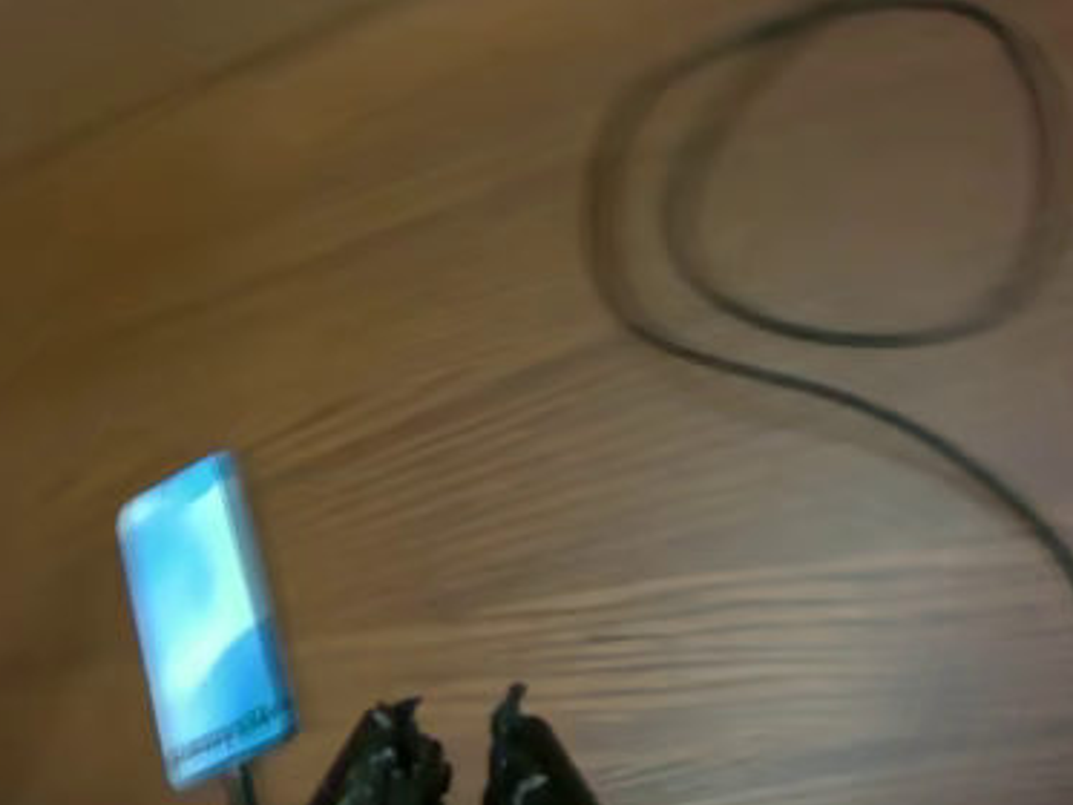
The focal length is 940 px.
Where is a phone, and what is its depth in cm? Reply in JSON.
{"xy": [185, 527], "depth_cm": 50.1}
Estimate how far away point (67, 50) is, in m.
0.59
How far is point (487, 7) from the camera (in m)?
0.53
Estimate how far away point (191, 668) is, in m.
0.47
